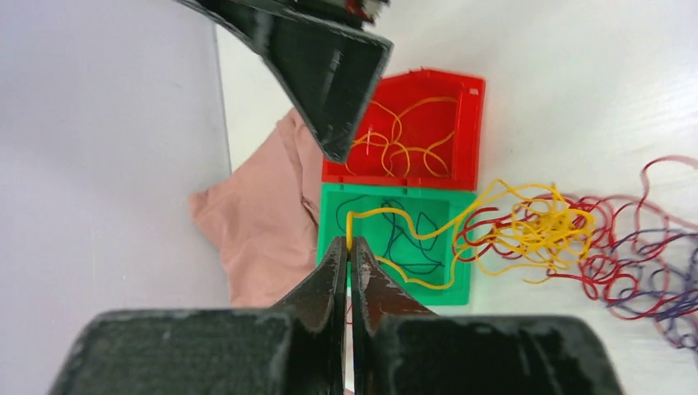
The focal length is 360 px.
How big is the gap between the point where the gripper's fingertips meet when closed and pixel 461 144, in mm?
258

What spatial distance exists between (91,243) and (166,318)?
0.64m

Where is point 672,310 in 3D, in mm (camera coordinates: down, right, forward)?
(93, 264, 292)

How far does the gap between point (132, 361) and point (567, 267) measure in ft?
1.27

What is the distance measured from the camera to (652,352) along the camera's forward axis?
301 millimetres

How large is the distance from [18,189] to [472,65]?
631 millimetres

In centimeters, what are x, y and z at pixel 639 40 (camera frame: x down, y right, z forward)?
(-13.9, 25.2, 31.0)

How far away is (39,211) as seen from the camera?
50.7 cm

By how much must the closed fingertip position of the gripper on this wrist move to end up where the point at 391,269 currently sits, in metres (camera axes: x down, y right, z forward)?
(0.073, 0.049, 0.309)

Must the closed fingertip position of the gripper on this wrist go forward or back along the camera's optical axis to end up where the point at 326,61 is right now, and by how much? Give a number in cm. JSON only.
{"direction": "forward", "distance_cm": 3.7}

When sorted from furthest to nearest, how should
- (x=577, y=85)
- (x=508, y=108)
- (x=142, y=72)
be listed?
(x=142, y=72) → (x=508, y=108) → (x=577, y=85)

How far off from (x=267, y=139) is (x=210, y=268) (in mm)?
270

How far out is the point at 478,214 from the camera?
0.40 m

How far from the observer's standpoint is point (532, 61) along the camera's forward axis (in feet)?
1.20

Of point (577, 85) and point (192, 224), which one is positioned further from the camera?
point (192, 224)

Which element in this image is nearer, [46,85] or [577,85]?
[577,85]

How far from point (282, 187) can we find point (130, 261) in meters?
0.28

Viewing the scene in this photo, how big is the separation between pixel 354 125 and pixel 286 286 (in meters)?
0.43

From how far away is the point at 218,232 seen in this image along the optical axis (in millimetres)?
667

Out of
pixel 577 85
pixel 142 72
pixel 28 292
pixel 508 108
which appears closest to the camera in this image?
pixel 577 85

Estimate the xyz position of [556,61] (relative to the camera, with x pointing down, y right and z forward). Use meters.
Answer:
(-0.137, 0.202, 0.352)

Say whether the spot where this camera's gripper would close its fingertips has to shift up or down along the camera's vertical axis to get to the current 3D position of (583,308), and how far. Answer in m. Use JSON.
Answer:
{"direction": "down", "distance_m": 0.085}

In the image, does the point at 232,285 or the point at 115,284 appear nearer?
the point at 115,284

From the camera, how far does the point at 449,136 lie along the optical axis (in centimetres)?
40.5

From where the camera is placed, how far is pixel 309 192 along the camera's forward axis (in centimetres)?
53.0

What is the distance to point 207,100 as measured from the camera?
0.76m

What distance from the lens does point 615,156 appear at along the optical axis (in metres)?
0.32
